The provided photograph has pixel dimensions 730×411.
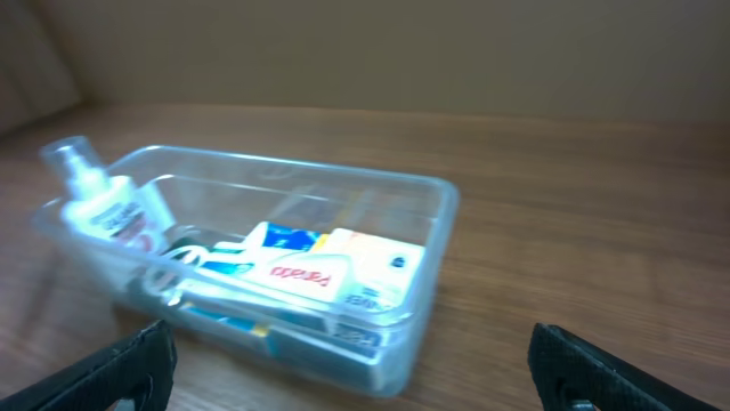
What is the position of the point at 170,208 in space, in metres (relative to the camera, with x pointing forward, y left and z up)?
(0.402, 0.208, -0.005)

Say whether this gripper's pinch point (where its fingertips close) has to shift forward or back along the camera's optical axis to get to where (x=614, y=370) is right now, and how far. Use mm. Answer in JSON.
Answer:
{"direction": "back", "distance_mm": 27}

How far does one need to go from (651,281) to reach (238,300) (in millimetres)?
322

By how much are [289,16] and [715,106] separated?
62.3cm

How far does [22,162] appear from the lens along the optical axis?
2.066ft

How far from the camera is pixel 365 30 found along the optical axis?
0.577m

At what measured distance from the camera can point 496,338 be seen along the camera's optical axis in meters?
0.271

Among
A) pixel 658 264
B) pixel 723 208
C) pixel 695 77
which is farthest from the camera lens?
pixel 695 77

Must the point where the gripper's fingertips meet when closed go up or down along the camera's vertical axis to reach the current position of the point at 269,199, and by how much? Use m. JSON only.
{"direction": "up", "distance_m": 0.040}

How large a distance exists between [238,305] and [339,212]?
0.380 ft

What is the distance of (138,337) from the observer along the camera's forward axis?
0.080 meters

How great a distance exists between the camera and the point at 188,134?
65.9 cm

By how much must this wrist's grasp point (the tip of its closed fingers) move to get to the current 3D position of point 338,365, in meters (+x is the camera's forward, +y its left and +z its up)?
(0.148, 0.015, -0.072)

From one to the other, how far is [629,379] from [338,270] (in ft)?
0.611

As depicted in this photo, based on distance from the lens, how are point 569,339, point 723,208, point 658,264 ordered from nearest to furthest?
point 569,339, point 658,264, point 723,208

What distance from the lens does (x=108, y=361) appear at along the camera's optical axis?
70mm

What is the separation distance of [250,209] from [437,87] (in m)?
0.371

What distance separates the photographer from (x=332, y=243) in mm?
318

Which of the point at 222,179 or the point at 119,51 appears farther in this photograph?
the point at 119,51

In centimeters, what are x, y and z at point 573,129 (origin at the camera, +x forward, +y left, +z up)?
(52.2, -30.1, 10.6)

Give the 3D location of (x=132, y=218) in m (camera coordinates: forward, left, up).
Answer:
(0.326, 0.203, -0.013)

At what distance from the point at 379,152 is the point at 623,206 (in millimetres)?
295

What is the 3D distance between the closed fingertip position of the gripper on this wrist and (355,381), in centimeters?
17.3

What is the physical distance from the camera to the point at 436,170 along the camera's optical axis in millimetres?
470

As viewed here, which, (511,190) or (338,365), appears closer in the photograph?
(338,365)

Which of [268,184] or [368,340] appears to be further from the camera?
[268,184]

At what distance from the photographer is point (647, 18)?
450mm
